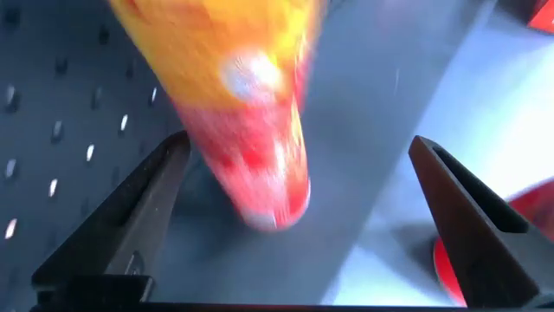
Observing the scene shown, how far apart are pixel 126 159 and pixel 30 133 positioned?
60mm

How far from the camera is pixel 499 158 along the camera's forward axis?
25.6 centimetres

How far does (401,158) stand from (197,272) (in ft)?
0.652

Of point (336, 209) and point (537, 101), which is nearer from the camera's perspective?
point (336, 209)

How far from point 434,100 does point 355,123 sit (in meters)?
0.090

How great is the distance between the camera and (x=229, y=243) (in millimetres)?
222

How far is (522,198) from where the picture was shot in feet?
0.540

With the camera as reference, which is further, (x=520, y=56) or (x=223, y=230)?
(x=520, y=56)

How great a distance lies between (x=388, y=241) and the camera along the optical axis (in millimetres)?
220

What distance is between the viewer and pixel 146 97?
176 mm

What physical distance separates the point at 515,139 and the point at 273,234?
9.69 inches

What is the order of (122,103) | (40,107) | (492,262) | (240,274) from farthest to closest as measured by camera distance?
1. (240,274)
2. (122,103)
3. (40,107)
4. (492,262)

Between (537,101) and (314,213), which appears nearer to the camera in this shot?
(314,213)

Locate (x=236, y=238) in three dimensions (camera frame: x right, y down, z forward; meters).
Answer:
(-0.032, 0.063, 0.224)

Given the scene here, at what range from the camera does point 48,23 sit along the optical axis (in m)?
0.116

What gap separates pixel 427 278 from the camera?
20.5cm

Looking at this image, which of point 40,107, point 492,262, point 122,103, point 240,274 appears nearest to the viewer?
point 492,262

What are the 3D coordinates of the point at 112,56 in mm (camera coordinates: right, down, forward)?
(-85, -53, 145)

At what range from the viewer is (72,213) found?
17.0 cm

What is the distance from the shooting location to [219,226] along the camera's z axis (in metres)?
0.230

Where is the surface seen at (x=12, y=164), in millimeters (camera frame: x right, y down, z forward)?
(-122, 2, 129)

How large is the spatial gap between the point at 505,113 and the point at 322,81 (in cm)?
18.6

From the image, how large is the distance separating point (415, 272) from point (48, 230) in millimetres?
243
